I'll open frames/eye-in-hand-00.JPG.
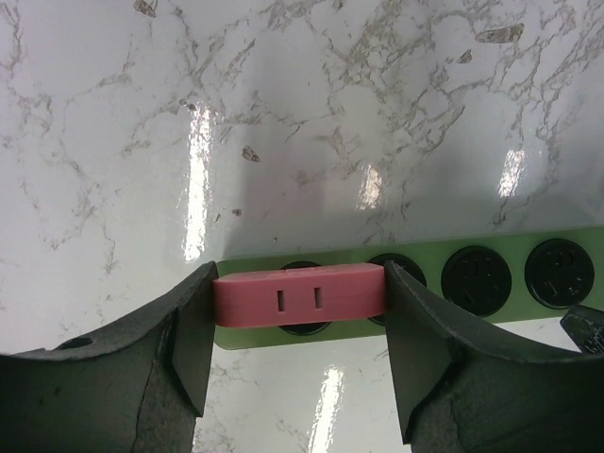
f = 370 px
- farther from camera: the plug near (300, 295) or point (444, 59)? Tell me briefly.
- Point (444, 59), by depth.
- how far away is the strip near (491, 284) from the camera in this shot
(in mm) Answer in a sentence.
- The camera is 188 mm from the strip near (491, 284).
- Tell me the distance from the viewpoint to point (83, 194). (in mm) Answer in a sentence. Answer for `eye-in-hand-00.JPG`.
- I'd say 202 mm.
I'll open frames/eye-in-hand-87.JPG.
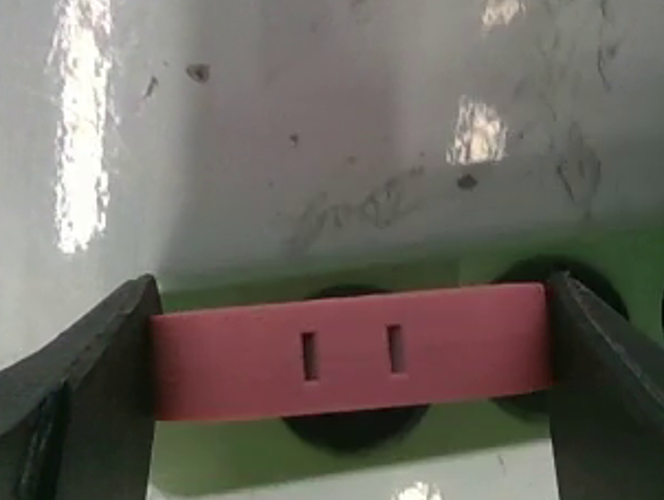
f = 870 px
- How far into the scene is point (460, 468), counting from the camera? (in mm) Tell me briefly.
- Approximately 251 mm.
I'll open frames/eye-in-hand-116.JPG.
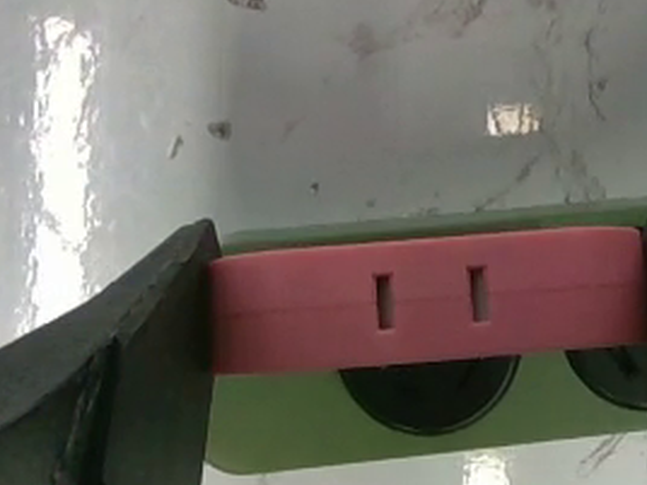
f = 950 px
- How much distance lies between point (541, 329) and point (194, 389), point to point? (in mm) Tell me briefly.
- Somewhere around 47 mm.
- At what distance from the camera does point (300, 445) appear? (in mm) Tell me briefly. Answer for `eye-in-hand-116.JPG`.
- 196 mm, roughly.
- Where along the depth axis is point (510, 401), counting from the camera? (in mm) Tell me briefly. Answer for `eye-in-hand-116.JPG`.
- 192 mm, roughly.
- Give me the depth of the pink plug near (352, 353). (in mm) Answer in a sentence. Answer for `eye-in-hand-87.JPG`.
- It's roughly 124 mm from the lens.
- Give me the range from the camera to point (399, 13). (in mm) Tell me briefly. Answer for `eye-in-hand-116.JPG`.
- Roughly 235 mm from the viewpoint.
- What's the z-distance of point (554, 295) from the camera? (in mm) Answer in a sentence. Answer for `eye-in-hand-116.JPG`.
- I'd estimate 131 mm.
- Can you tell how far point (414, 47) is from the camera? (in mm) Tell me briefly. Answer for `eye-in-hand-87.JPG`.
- Close to 202 mm.
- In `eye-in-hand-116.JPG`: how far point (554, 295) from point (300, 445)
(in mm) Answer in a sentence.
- They're about 81 mm apart.
